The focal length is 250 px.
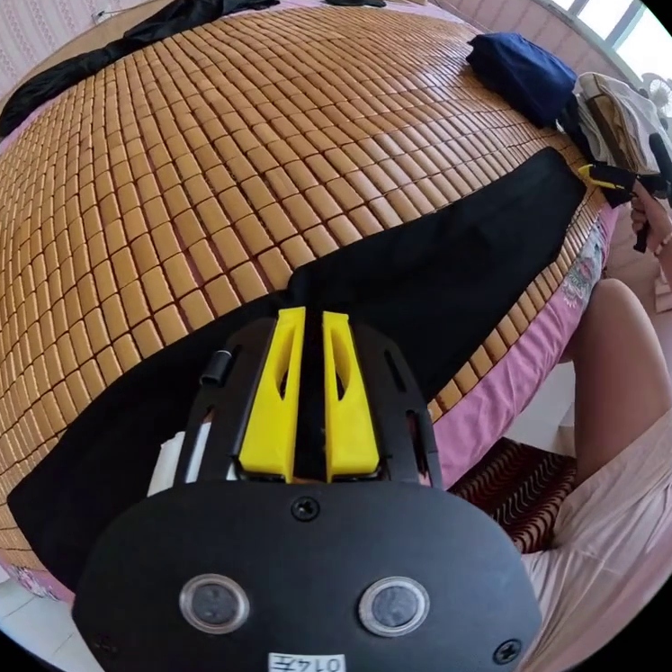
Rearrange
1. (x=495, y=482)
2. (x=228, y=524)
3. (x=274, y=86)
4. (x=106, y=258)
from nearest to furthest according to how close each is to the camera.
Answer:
(x=228, y=524)
(x=106, y=258)
(x=274, y=86)
(x=495, y=482)

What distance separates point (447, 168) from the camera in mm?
261

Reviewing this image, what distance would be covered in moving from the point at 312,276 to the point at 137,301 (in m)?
0.162

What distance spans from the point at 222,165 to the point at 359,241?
170mm

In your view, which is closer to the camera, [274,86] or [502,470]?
[274,86]

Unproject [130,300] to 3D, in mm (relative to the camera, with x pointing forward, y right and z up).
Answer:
(180, -184, 27)

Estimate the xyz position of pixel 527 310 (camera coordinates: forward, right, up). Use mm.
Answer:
(251, 227, 24)

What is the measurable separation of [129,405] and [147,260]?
134 millimetres

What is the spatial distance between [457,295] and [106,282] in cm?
34.3

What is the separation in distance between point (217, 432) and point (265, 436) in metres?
0.015

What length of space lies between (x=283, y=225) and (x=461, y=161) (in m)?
0.264

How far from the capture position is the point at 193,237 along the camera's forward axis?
7.76 inches

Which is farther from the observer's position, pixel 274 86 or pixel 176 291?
pixel 274 86

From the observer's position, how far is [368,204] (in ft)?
0.758

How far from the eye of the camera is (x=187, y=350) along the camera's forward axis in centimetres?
18.4

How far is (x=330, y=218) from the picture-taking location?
0.222 meters

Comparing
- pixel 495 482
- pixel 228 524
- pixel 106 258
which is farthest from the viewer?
pixel 495 482

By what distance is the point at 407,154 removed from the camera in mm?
253

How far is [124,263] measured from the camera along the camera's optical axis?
182mm

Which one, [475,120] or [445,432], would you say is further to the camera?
[475,120]

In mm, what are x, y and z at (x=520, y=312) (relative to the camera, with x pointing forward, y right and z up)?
(248, 212, 21)

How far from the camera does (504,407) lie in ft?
0.779

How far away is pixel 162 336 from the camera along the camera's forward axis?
182mm
